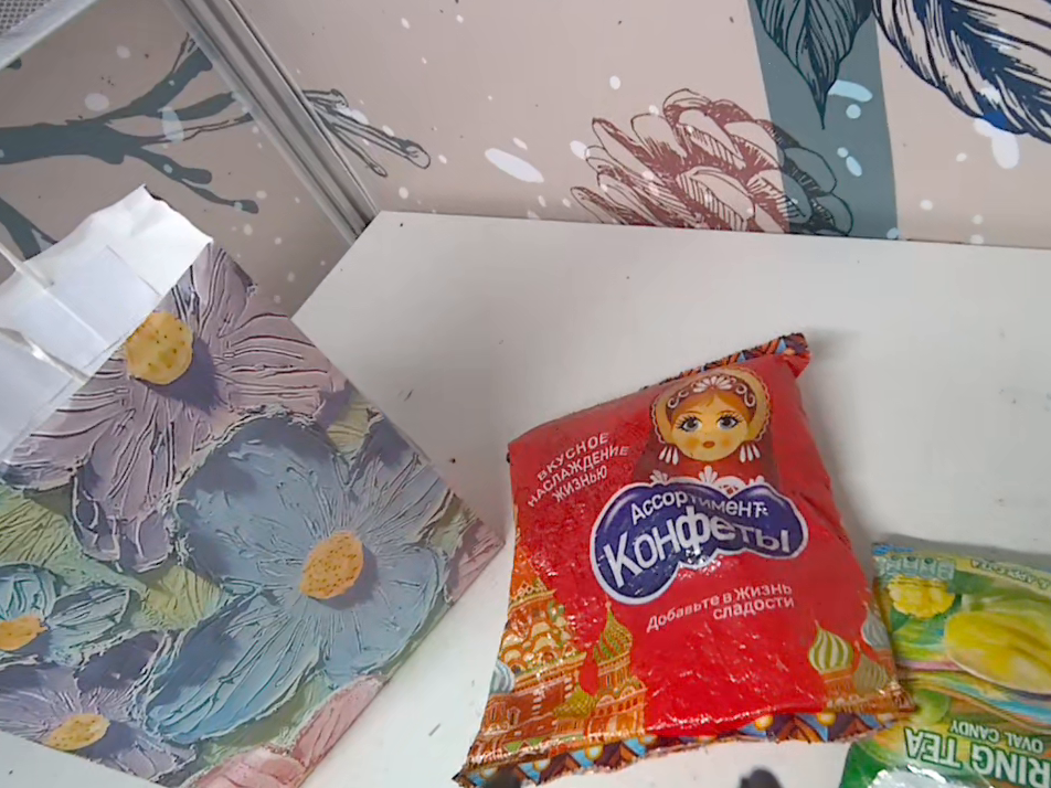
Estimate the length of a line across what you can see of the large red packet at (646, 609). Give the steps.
Actual size ≈ 19.3 cm
Edge pixels: (589, 410), (685, 745)
Apparent size = sqrt((685 - 589)^2 + (745 - 410)^2) = 348 px
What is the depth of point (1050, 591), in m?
0.35
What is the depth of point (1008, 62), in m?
0.45
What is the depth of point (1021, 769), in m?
0.31
